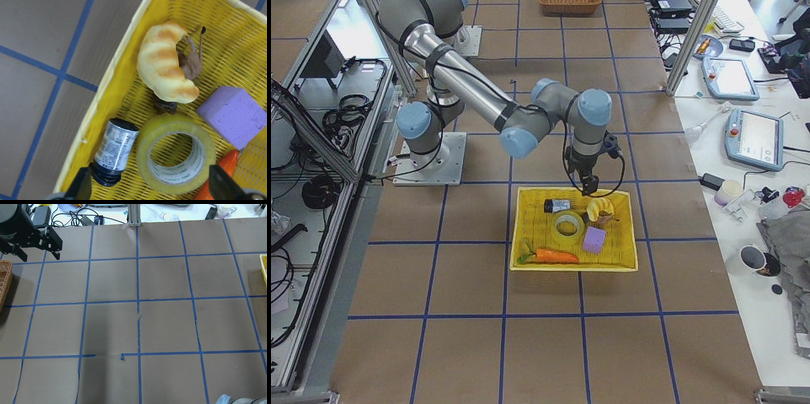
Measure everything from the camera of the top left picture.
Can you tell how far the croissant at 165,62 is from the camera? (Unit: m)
0.229 meters.

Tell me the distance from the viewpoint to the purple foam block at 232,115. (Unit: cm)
26.0 centimeters.

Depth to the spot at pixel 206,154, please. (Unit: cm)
27.6 centimeters.

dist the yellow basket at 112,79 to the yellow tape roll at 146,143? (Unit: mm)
100 millimeters.

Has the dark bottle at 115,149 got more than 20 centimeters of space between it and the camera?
Yes.

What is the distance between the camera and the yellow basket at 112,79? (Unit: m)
0.241 meters.

